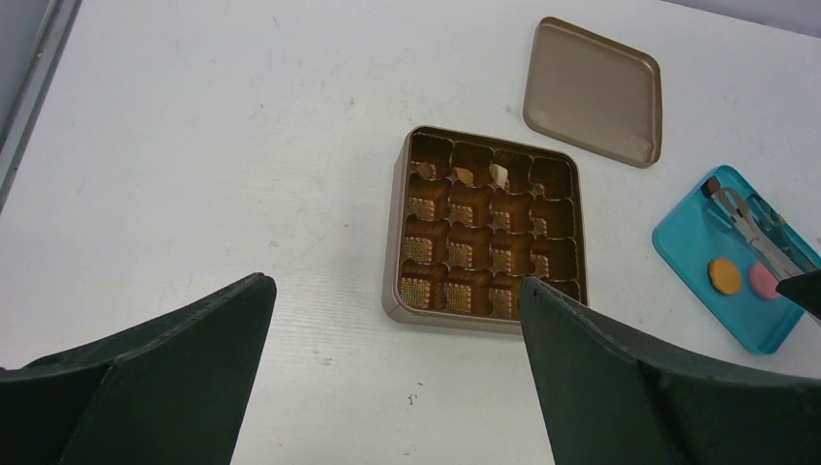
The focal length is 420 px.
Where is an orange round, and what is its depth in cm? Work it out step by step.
Pixel: (725, 276)
Opposite edges: (716, 258), (734, 294)
Span in pixels = sqrt((734 - 716)**2 + (294 - 258)**2) = 40 px
Actual span ~ 4.5 cm
Distance from the camera = focal length * actual span / span in pixels = 420 * 4.5 / 40 = 47.2 cm
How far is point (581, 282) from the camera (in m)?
0.394
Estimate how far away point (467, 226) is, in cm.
42.2
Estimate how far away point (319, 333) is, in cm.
37.9
